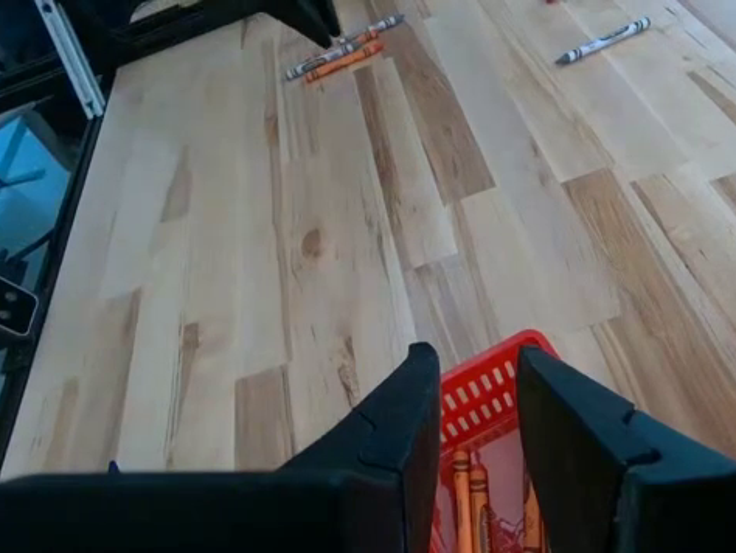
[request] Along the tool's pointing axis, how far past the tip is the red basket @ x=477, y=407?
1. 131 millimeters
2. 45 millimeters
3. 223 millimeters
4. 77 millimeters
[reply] 1
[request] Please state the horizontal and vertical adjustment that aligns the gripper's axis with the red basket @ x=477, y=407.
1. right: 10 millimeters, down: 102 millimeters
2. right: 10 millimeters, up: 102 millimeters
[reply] 1
